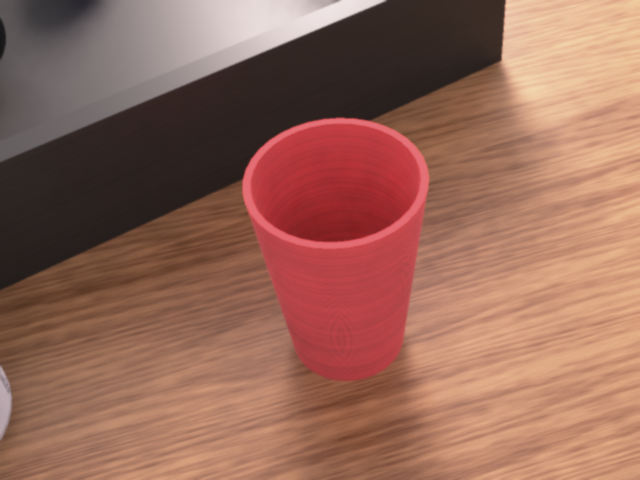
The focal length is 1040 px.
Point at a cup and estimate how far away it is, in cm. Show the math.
Position in the image: (332, 204)
Edge pixels: (314, 121), (394, 358)
Apparent span = sqrt((394 - 314)**2 + (358 - 121)**2) = 250 px
Actual span ~ 11.4 cm
Distance from the camera = focal length * actual span / apparent span = 1040 * 11.4 / 250 = 47.4 cm
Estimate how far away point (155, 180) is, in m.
0.53
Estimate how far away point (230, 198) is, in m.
0.55
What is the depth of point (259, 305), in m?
0.50
